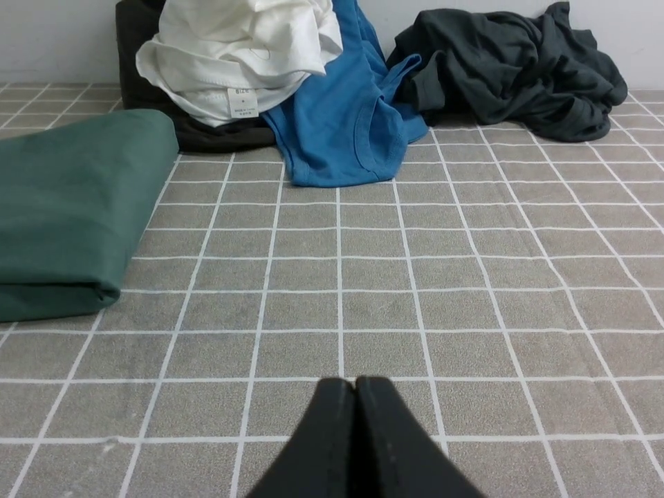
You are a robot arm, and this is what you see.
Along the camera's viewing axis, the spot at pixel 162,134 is 53.1 cm out.
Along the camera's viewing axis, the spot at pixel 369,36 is 65.2 cm out.
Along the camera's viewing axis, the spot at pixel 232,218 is 48.9 cm out.
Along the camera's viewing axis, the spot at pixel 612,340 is 37.3 cm out.
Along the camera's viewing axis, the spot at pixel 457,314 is 38.9 cm out.
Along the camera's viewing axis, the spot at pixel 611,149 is 61.3 cm out.
